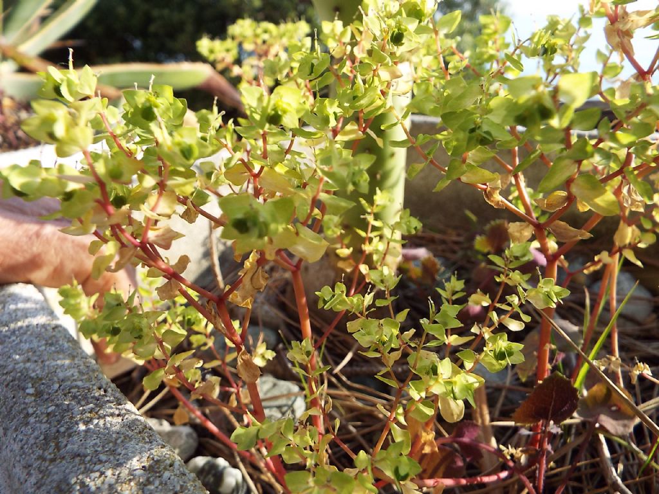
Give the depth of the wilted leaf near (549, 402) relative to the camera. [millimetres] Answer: 243 mm.
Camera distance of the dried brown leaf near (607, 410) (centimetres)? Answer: 26.5 cm.
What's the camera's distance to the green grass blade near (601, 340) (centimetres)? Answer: 25.5 cm.
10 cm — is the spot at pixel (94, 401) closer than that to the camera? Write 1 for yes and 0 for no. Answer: 0
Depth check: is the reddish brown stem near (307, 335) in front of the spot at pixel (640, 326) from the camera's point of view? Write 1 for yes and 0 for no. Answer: 1
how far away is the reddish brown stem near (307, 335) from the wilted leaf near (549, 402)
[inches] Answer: 3.4 in.
